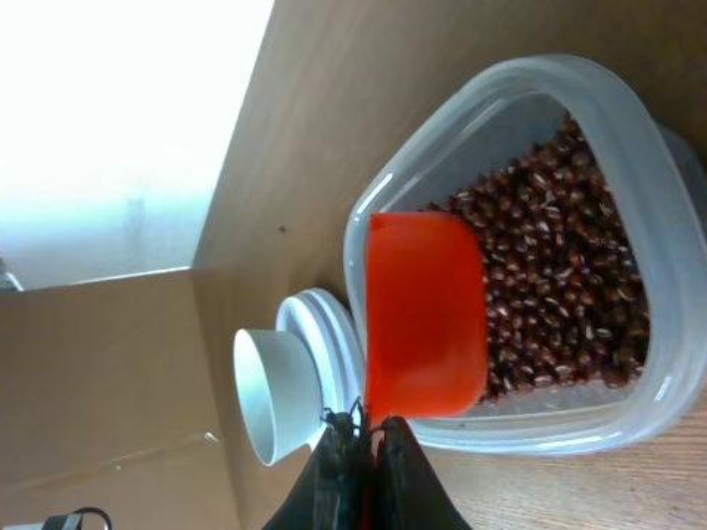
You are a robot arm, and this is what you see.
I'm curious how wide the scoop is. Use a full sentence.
The breadth of the scoop is about 2.9 centimetres.
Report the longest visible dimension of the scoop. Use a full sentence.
In real life, the scoop is about 5.2 centimetres long.
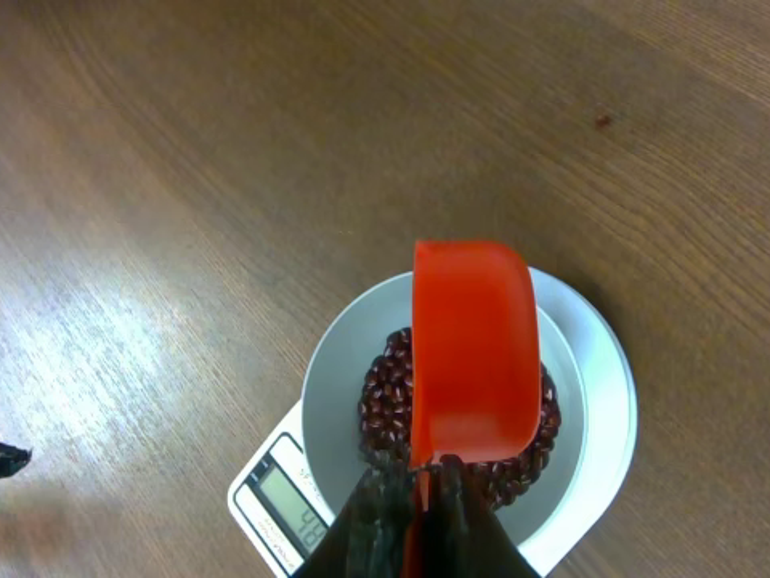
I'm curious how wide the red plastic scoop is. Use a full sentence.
The breadth of the red plastic scoop is about 2.8 centimetres.
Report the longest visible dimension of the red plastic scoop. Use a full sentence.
In real life, the red plastic scoop is about 5.0 centimetres long.
